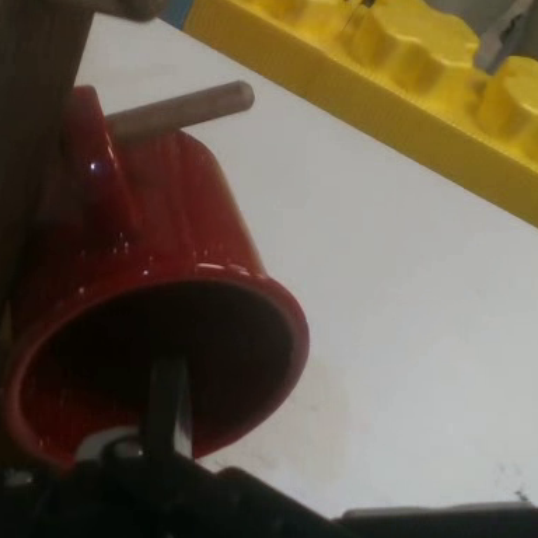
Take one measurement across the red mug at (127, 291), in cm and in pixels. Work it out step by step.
Actual size ≈ 9.4 cm
Edges: (25, 262), (307, 344)
Apparent size = √((307 − 25)² + (344 − 262)²) = 294 px
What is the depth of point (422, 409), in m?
0.428
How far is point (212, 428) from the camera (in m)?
0.303
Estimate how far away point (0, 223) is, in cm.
25.7
